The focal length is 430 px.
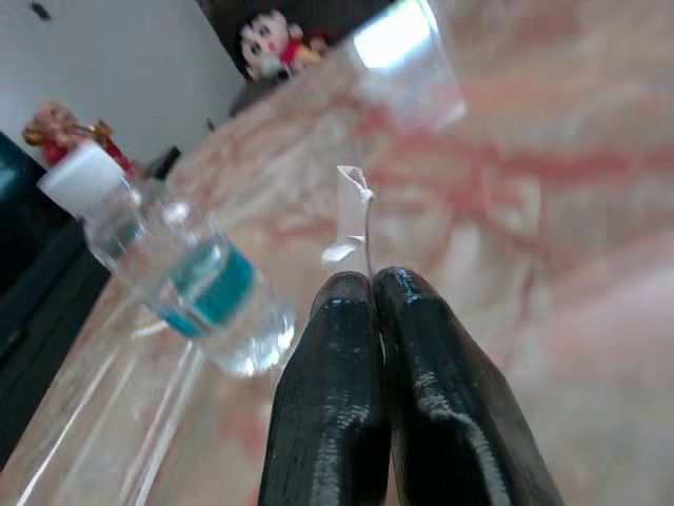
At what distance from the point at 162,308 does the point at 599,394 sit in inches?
7.47

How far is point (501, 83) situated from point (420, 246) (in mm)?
176

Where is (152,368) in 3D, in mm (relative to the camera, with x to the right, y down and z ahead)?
(-140, 86, 315)

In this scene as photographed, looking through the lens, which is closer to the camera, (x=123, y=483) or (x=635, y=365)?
(x=635, y=365)

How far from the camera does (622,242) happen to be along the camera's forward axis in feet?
0.588

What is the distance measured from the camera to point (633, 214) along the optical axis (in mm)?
186

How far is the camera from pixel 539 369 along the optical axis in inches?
6.31

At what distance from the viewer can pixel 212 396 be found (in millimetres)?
254

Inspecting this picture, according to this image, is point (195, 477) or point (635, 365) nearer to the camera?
point (635, 365)

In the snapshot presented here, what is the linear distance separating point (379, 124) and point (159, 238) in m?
0.267

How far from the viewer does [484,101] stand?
33.0 cm

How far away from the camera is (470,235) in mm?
233

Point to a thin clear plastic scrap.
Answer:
[355, 209]

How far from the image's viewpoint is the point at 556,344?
164mm

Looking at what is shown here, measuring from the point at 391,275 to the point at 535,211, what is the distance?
15.9 centimetres

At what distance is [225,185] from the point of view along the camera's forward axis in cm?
54.3

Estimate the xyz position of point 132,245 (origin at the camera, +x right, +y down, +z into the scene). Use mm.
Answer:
(-97, -3, 197)

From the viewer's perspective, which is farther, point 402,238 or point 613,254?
point 402,238
